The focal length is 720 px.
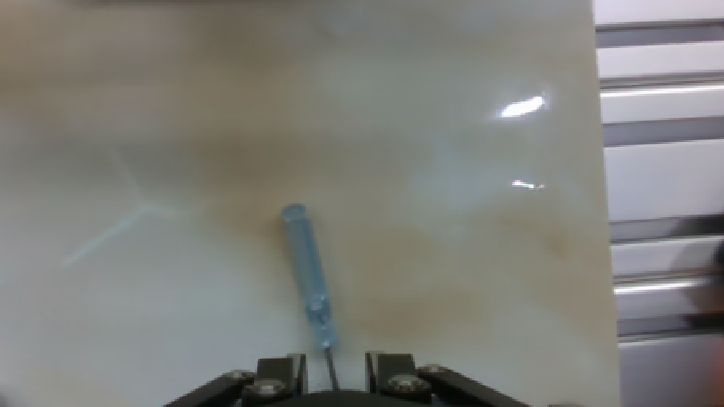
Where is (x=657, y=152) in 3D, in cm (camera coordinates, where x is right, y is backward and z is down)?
(12.1, -29.8, -2.1)

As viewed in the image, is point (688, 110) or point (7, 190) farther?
point (688, 110)

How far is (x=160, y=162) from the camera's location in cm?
27.2

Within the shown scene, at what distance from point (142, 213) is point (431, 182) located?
0.368ft

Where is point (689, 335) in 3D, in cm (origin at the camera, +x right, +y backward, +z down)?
(13.6, -30.6, 5.5)

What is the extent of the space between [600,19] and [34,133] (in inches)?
8.84

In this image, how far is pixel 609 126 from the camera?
0.295 m

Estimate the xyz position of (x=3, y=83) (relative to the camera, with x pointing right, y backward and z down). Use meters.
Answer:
(-0.132, -0.263, -0.044)

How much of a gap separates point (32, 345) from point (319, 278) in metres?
0.110

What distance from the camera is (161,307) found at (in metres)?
0.276

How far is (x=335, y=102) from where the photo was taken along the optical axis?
278 mm

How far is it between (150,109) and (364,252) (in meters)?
0.099

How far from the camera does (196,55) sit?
271 millimetres

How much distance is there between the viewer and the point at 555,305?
11.65 inches

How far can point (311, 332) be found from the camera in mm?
284

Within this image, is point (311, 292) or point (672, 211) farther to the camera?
point (672, 211)

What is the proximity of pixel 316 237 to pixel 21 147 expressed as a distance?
0.377ft

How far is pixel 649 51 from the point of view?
0.965ft

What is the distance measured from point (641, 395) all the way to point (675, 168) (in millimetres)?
94

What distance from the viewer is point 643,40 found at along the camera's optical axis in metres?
0.294
